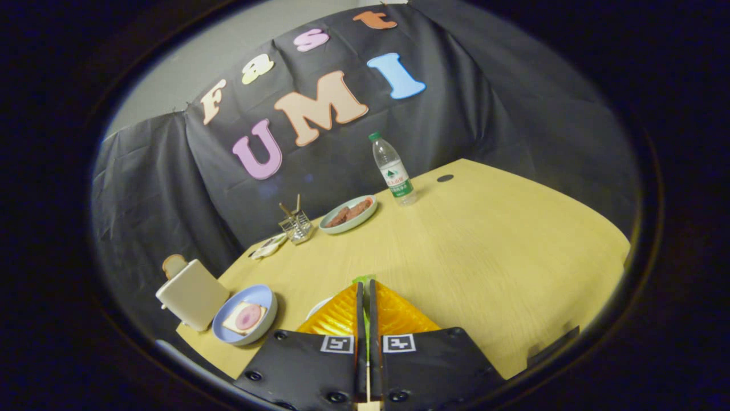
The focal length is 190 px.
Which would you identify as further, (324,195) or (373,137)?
(324,195)

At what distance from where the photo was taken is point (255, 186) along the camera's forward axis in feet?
3.042

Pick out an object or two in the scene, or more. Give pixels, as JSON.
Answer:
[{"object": "water bottle", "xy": [392, 169]}]

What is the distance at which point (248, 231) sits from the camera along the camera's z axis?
1017mm

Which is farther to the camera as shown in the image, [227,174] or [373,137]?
[227,174]

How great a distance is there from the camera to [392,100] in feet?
2.305

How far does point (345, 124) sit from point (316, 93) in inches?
10.29

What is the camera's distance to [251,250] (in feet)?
2.943

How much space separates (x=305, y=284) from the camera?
36.3 centimetres

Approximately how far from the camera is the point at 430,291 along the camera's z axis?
215 millimetres

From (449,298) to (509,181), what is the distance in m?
0.373

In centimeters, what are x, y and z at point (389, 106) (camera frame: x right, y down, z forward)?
(8.9, -55.0, 71.7)

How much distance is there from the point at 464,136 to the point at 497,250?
2.279ft

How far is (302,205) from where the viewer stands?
95.6 centimetres

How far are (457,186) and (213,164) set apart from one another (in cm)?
134.9

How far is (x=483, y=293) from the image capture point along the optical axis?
168 mm

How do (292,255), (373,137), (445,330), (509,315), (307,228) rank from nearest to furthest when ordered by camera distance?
(445,330) → (509,315) → (373,137) → (292,255) → (307,228)

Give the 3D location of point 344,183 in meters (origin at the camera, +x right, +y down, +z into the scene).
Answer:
(-0.123, -0.161, 0.892)
